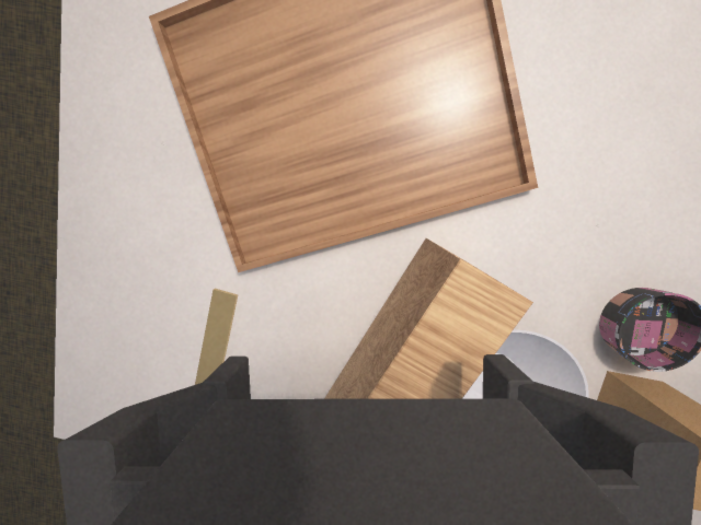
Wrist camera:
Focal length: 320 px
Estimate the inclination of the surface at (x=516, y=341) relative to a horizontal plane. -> about 47 deg
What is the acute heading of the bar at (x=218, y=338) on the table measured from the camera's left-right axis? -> about 75 deg
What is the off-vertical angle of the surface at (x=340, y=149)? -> about 90 deg
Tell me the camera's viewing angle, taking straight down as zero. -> about 11 deg
